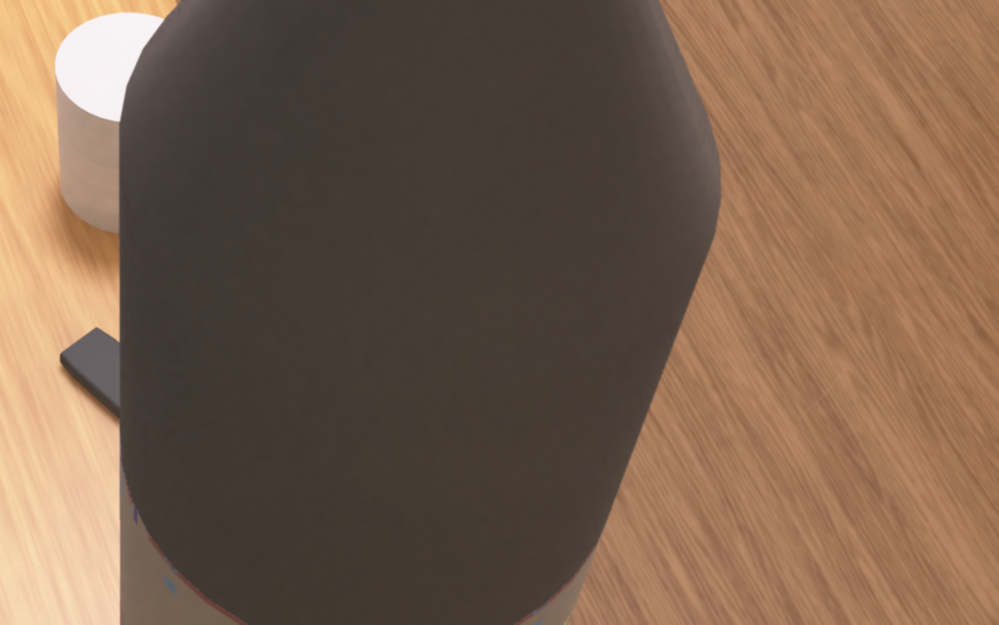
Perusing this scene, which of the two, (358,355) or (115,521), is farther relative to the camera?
(115,521)

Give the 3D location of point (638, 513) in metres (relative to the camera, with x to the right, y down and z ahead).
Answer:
(0.111, 0.161, 1.605)

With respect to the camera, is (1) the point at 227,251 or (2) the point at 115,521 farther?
(2) the point at 115,521

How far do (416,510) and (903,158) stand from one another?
164.7 centimetres

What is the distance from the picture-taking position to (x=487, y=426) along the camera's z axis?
27.4 cm

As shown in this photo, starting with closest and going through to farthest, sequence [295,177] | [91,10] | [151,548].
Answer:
[295,177] → [151,548] → [91,10]

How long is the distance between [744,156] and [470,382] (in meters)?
1.610

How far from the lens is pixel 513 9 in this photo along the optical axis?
9.61 inches

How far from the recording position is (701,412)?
5.487ft

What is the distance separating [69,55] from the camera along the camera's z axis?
537mm

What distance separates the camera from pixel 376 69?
0.248 m

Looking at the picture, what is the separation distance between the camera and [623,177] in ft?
0.867

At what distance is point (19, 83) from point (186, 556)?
0.301m

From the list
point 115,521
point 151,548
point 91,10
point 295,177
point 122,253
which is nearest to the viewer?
point 295,177

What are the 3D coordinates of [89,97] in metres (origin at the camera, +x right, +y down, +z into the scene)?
(-0.108, -0.057, 0.529)

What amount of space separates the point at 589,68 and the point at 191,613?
133mm

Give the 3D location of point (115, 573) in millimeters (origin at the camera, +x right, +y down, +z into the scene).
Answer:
(-96, 65, 501)

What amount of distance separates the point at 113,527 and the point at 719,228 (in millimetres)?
1326

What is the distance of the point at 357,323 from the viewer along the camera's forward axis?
26.1 cm

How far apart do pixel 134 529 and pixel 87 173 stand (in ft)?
0.730

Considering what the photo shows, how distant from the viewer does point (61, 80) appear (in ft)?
1.743

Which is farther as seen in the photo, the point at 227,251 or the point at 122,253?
the point at 122,253

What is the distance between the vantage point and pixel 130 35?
544mm
